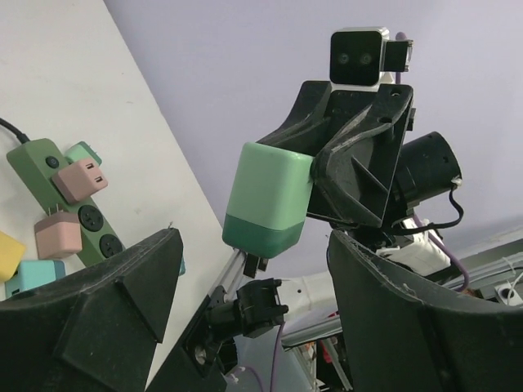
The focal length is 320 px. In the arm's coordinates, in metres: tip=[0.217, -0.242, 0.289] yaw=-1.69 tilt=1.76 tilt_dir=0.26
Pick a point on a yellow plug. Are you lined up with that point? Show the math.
Yellow plug: pixel (11, 249)
Spot straight below the gripper: (255, 233)
Error right in the picture ≈ -0.028 m
Error up in the picture ≈ 0.115 m, after correcting for the viewing angle (in raw pixels, the point is below the landing spot)
Picture right, in the arm's axes = (cos(yaw), sin(yaw)) = (cos(-1.69), sin(-1.69)) = (-0.119, -0.993)
Picture up, in the arm's axes = (-sin(yaw), cos(yaw)) = (0.993, -0.119)
Move = error right × picture right + error up × picture up = -0.028 × (-0.119, -0.993) + 0.115 × (0.993, -0.119) = (0.118, 0.014) m
Goal = tip + move = (0.217, -0.242) + (0.118, 0.014) = (0.335, -0.228) m
Distance to move = √(0.118² + 0.014²) = 0.119 m
Lined up (within 0.02 m)? 0.119 ≥ 0.02, so no
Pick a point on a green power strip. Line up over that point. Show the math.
Green power strip: pixel (37, 159)
Spot straight below the gripper: (255, 233)
Error right in the picture ≈ -0.087 m
Error up in the picture ≈ 0.214 m
Picture right, in the arm's axes = (cos(yaw), sin(yaw)) = (cos(-1.69), sin(-1.69)) = (-0.119, -0.993)
Picture up, in the arm's axes = (-sin(yaw), cos(yaw)) = (0.993, -0.119)
Move = error right × picture right + error up × picture up = -0.087 × (-0.119, -0.993) + 0.214 × (0.993, -0.119) = (0.223, 0.061) m
Goal = tip + move = (0.217, -0.242) + (0.223, 0.061) = (0.440, -0.181) m
Distance to move = √(0.223² + 0.061²) = 0.231 m
Lined up already (within 0.02 m)? 0.231 ≥ 0.02, so no
